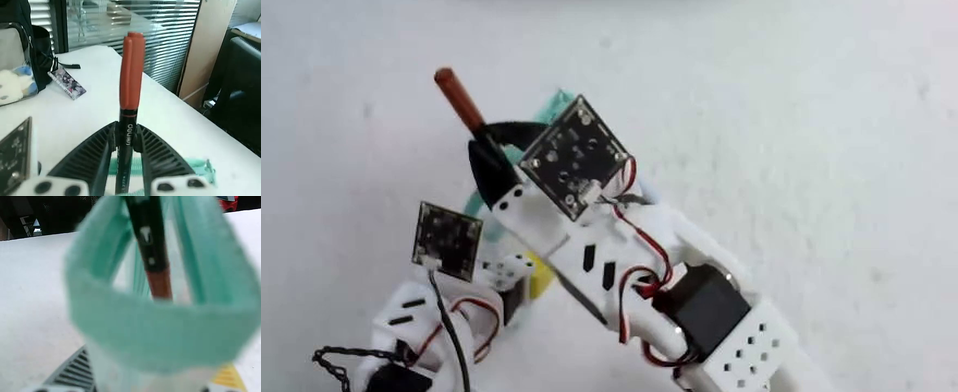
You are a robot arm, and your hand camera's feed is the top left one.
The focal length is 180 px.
The black bag at (40, 40) to pixel (119, 140), how far? (in cm)
38.6 cm
What depth would a depth sensor at the camera report for the black bag at (40, 40)? (in cm)
41.8 cm
What depth does the camera see the pen at (130, 98) at? (in cm)
12.1 cm
Along the viewing direction, how far away is the small card at (66, 84)? (in cm)
47.2 cm
I'm trying to tell which is farther from the camera, pixel (156, 17) or pixel (228, 102).
pixel (156, 17)
